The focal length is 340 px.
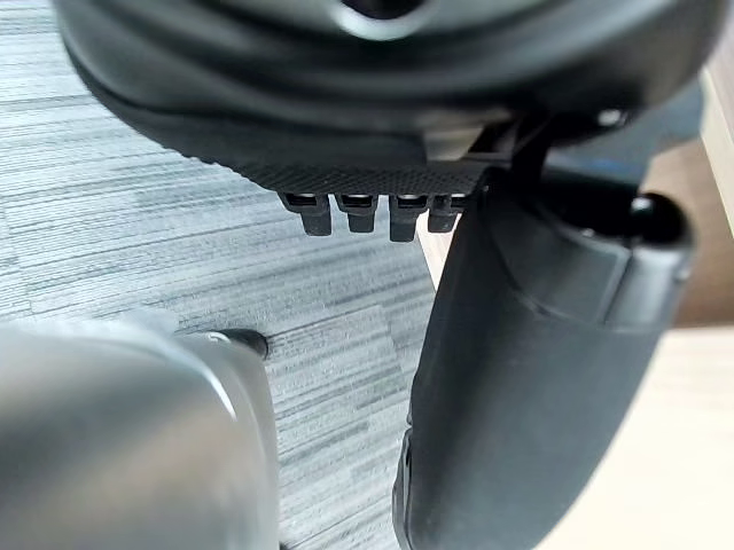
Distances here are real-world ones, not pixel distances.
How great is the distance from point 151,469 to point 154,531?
23 mm

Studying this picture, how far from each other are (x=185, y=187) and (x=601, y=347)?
0.617 m

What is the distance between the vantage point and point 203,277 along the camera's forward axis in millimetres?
530

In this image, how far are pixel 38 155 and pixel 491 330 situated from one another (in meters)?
0.682

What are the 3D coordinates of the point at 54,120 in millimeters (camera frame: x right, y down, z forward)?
(-471, -245, 486)

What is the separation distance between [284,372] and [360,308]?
0.548 feet

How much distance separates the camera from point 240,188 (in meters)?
0.565

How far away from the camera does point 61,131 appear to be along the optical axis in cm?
48.8

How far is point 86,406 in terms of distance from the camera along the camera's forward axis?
14.3 cm

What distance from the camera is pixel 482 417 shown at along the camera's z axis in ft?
0.190

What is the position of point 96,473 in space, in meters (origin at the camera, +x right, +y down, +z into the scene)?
(-0.104, 0.066, 0.124)

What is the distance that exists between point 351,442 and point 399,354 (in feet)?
0.562

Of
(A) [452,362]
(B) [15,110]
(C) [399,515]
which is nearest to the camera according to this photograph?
(A) [452,362]

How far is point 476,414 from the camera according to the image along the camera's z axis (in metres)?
0.058

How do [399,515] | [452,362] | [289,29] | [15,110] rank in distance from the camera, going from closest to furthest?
1. [289,29]
2. [452,362]
3. [399,515]
4. [15,110]

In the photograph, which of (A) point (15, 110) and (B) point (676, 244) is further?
(A) point (15, 110)

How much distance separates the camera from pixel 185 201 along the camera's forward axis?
0.533 meters

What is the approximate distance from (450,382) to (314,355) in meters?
0.538

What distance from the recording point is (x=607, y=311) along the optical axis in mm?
46

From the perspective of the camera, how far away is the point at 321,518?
55.3 cm

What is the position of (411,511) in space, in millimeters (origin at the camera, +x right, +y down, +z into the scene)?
(7, 51, 80)

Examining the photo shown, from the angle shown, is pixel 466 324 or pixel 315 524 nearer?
pixel 466 324
